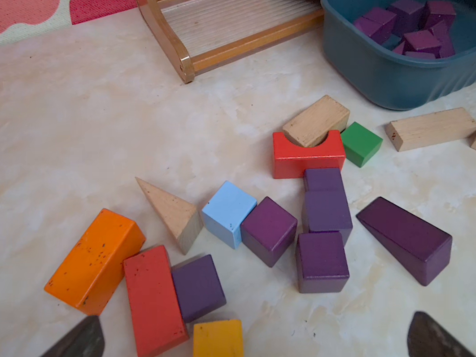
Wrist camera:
**Swinging the camera to the left, is the long purple brick at (411, 237) lost from view earlier or later than the middle of the current shot?**
earlier

**Mirror the photo across its vertical centre line. From the long purple brick at (411, 237), which way is the red block at (156, 318) now, left or right?**
right

